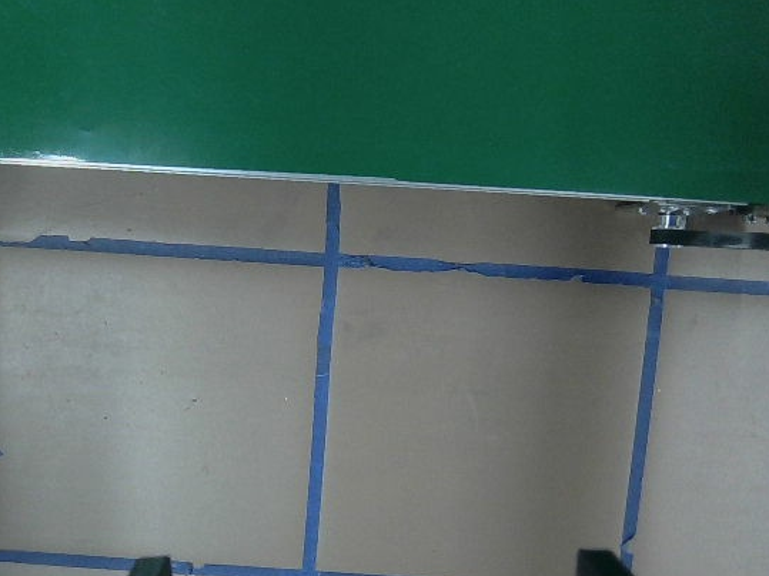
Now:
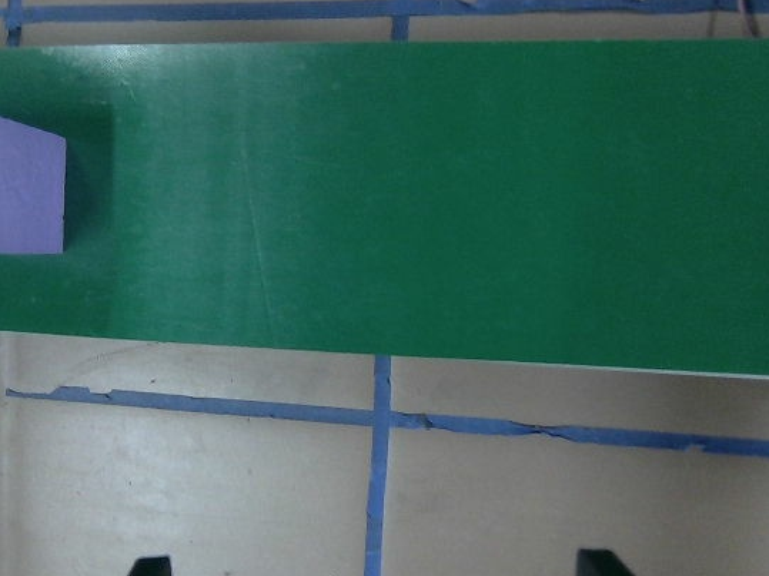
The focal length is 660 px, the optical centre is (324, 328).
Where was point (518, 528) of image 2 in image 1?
[441, 349]
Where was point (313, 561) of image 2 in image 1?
[271, 385]
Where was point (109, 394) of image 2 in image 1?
[87, 241]
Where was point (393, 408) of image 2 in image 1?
[341, 250]
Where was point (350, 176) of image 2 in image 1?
[317, 29]
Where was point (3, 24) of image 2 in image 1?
out of view
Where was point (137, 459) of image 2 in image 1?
[113, 300]
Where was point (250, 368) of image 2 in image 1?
[218, 217]
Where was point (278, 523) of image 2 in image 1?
[241, 354]
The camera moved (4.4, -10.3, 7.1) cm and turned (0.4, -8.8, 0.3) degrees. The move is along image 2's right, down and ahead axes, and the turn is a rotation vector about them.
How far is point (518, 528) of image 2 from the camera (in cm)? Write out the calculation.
Same point in image 1: (441, 349)
Lens distortion: small
Corrected for the turn = (441, 349) rotated by (-0.4, 8.8, -0.3) degrees = (550, 354)
Shift in y = 354 - 528 = -174 px
Pixels from centre = 354 - 328 = 26 px
Depth = (focal length * move down - pixels from centre * move ahead) / shift = (660 * (-10.3) - 26 * 7.1) / (-174) = (-6798 - 184.6) / (-174) = -6982.6 / (-174) = 40.1 cm
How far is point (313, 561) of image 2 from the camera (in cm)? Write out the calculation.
Same point in image 1: (271, 385)
Lens distortion: small
Corrected for the turn = (271, 385) rotated by (-0.4, 8.8, -0.3) degrees = (373, 390)
Shift in y = 390 - 561 = -171 px
Pixels from centre = 390 - 328 = 62 px
Depth = (focal length * move down - pixels from centre * move ahead) / shift = (660 * (-10.3) - 62 * 7.1) / (-171) = (-6798 - 440.2) / (-171) = -7238.2 / (-171) = 42.3 cm
